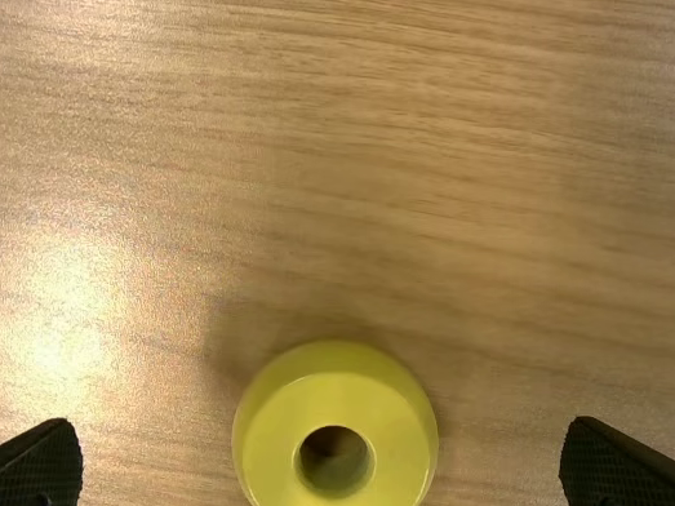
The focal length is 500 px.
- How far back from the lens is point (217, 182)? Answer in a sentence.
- The range from the camera to point (217, 182) is 125 millimetres.
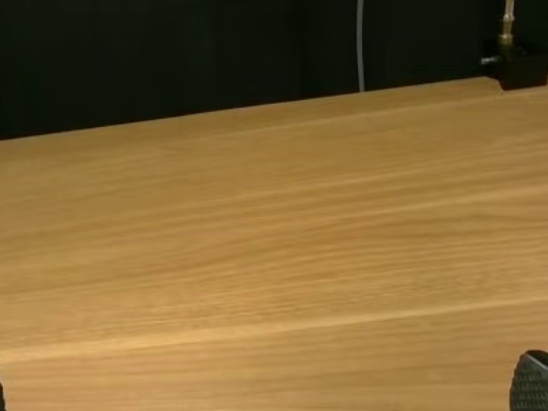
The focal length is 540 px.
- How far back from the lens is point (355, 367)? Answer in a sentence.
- The range from the camera to point (355, 367) is 282 millimetres.
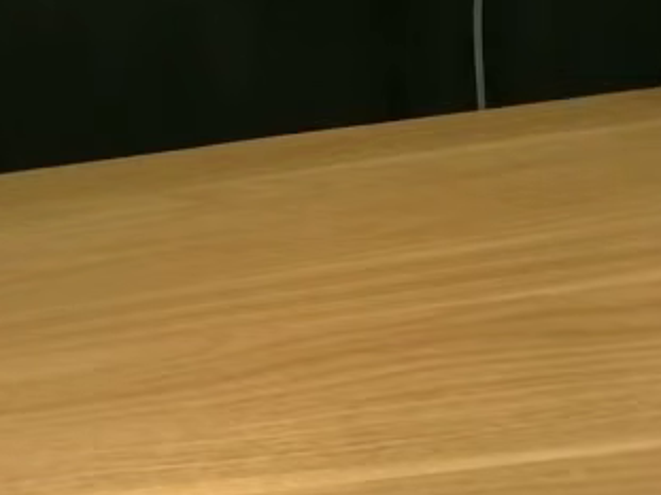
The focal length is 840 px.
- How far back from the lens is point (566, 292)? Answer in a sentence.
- The range from the camera to point (566, 292) is 398 millimetres.
